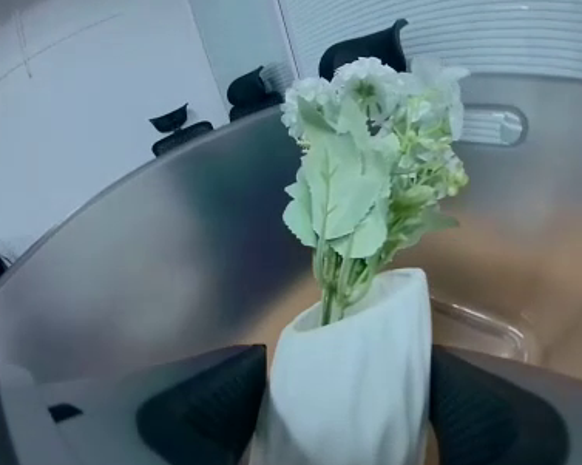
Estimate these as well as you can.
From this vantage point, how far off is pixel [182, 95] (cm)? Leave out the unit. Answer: 172.4
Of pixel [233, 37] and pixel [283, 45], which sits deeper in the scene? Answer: pixel [233, 37]
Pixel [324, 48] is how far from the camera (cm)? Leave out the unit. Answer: 76.5
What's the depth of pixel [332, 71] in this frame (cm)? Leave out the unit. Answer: 65.8
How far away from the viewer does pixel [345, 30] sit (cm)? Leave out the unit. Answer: 65.0
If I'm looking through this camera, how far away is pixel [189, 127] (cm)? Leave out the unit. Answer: 181.1
